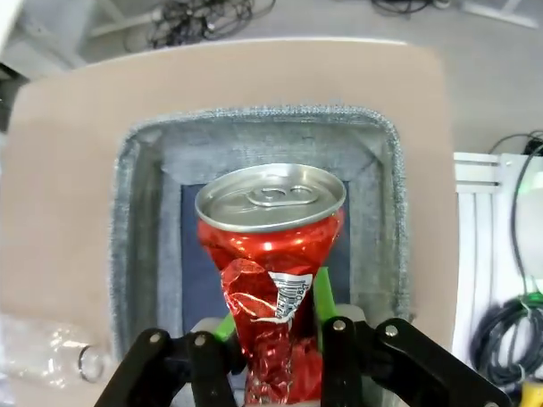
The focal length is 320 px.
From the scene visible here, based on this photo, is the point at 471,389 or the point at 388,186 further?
the point at 388,186

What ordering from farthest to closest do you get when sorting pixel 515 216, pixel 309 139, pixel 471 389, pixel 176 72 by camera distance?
pixel 515 216
pixel 176 72
pixel 309 139
pixel 471 389

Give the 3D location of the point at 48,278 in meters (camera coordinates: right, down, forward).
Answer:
(-0.279, 0.092, 0.331)

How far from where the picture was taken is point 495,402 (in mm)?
59

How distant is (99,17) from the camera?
1.37 meters

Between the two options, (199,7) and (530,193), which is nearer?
(530,193)

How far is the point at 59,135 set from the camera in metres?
0.35

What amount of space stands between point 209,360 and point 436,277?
0.841 feet

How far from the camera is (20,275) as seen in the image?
338 millimetres

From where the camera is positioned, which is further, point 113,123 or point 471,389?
point 113,123

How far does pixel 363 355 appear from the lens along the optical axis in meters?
0.10

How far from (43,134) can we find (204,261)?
0.973 ft

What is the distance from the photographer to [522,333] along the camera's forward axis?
1.163ft

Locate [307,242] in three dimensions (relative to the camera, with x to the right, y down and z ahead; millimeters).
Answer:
(11, 12, 102)

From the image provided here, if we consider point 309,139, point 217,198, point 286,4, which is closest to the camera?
point 217,198

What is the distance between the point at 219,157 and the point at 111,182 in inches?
5.43

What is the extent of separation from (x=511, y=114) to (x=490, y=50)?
0.31 m

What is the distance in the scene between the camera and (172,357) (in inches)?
3.80

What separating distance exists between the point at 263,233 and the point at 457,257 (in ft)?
0.84

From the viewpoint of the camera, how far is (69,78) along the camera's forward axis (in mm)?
366

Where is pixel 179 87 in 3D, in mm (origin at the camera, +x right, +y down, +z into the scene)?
(-102, -129, 336)

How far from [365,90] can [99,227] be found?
0.32 metres

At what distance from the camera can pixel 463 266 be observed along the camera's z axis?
40.6 cm
